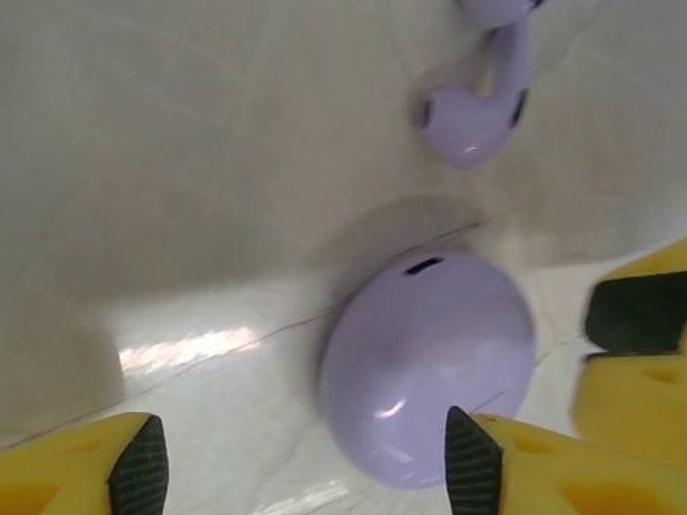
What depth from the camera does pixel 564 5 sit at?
130mm

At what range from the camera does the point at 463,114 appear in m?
0.110

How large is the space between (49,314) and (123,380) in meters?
0.018

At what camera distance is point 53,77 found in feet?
0.255

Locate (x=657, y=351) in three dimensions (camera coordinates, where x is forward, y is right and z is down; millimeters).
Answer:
(139, 69, 21)

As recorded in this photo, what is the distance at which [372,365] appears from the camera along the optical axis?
4.35 inches

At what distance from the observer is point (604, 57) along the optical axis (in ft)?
0.472

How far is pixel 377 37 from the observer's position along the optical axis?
105 millimetres

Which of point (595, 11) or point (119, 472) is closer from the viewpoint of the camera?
point (119, 472)

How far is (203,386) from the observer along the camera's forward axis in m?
0.109

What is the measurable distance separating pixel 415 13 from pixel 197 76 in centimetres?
4.4

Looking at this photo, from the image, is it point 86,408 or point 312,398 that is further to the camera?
point 312,398

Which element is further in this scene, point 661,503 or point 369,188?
point 369,188

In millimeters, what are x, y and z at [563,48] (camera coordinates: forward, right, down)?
(134, 49, -47)

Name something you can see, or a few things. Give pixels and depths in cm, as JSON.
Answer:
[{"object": "charging case", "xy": [428, 362], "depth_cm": 11.1}]

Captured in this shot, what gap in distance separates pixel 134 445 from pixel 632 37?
0.466 ft

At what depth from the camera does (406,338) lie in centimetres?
11.0

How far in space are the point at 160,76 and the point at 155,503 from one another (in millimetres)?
62
